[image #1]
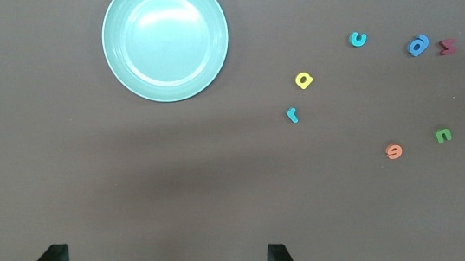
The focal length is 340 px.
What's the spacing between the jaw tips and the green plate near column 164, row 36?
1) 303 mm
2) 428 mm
2
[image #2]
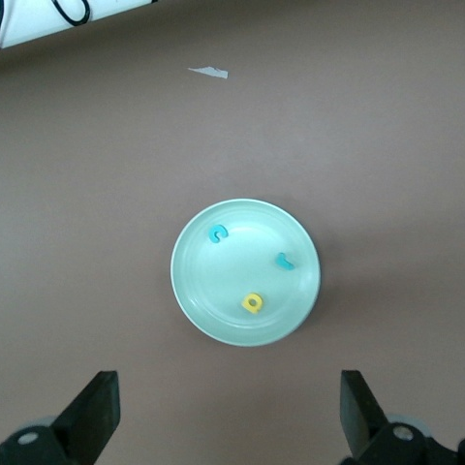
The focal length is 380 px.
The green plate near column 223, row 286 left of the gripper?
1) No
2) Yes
2
